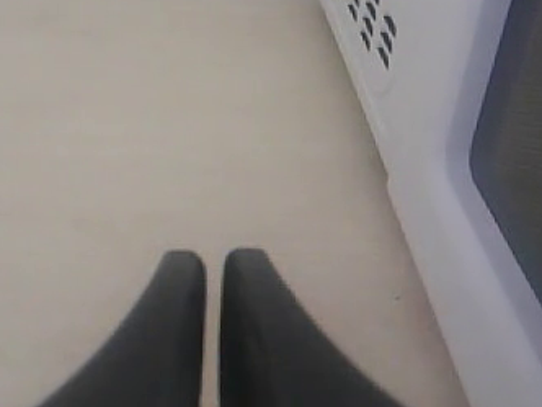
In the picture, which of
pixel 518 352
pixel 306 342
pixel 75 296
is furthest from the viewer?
pixel 75 296

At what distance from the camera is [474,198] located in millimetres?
345

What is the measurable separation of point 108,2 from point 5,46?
10.2 cm

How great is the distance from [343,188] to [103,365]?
37.3cm

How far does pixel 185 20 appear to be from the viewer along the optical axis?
59.8cm

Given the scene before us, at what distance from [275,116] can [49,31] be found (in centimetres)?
18.6

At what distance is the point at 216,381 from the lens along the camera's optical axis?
0.115 m

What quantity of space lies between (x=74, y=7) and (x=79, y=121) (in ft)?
0.523

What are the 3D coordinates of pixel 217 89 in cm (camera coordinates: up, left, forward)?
(7.5, 3.5, 52.1)

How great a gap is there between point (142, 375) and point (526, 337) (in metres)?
0.229

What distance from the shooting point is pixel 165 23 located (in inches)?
23.24

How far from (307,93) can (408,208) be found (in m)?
0.146

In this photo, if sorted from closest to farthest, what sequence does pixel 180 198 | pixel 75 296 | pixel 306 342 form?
1. pixel 306 342
2. pixel 75 296
3. pixel 180 198

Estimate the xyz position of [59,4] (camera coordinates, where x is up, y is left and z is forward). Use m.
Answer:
(0.153, 0.162, 0.599)

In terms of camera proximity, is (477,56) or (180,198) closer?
(477,56)

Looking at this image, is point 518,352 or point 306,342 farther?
point 518,352

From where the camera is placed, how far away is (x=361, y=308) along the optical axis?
0.380 metres

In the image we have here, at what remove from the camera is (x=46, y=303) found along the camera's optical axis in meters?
0.362

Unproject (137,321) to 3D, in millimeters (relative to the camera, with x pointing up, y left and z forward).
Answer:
(-13, 15, 93)

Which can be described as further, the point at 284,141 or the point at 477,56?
the point at 284,141

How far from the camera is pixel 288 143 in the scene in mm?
480

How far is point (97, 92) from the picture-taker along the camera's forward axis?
505 mm

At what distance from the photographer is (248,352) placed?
8.9 cm
